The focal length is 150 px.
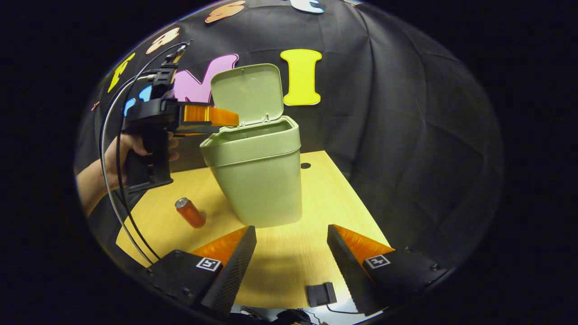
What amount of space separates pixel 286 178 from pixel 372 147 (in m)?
0.590

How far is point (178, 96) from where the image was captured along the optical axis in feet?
1.437

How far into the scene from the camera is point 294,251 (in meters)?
0.299

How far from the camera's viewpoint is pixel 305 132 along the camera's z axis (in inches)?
26.83

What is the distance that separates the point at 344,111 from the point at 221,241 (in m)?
0.718

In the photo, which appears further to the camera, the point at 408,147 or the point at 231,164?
the point at 408,147

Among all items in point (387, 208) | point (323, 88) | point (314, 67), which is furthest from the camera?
point (387, 208)

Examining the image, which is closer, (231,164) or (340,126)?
(231,164)

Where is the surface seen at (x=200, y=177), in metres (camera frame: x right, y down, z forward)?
(-0.495, 0.061, 0.705)

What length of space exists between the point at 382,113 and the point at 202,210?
905 millimetres

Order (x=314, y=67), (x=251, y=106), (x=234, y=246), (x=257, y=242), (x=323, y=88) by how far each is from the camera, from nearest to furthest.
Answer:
(x=234, y=246) → (x=257, y=242) → (x=251, y=106) → (x=314, y=67) → (x=323, y=88)

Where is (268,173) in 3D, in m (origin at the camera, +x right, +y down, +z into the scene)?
(-0.041, 0.014, 0.286)

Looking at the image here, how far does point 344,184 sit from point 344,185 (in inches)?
0.39

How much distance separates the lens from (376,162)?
2.202 ft

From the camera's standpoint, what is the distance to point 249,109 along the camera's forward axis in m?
0.381

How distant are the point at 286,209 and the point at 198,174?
0.653 metres

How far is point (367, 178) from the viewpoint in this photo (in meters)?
0.762

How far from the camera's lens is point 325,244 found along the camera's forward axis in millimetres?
303

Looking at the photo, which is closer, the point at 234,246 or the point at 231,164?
the point at 234,246

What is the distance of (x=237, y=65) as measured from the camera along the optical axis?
0.416 meters

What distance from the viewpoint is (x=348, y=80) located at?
1.659 feet

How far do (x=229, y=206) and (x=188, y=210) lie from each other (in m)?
0.162

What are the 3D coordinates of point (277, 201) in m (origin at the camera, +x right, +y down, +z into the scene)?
(-0.027, 0.092, 0.335)
